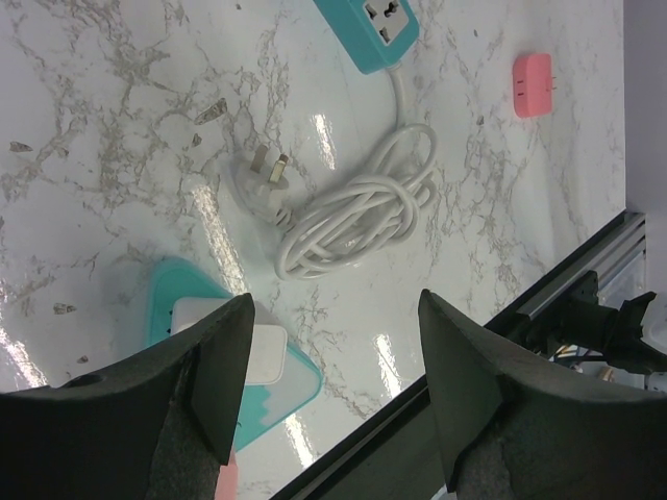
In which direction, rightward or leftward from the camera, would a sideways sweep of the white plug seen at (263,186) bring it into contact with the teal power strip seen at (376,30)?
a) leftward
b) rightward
b
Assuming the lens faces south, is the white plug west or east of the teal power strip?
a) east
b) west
a
